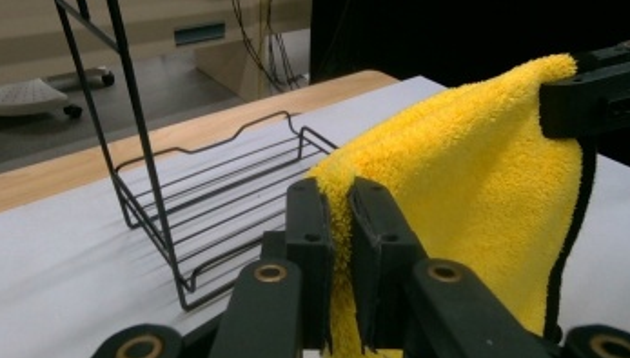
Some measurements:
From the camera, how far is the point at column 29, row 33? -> It's 113 centimetres away.
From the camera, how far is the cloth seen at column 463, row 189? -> It's 15 centimetres away.
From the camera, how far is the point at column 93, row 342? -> It's 25 centimetres away.
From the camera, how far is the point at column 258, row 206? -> It's 38 centimetres away.
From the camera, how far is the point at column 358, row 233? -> It's 9 centimetres away.
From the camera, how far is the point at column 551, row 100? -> It's 16 centimetres away.
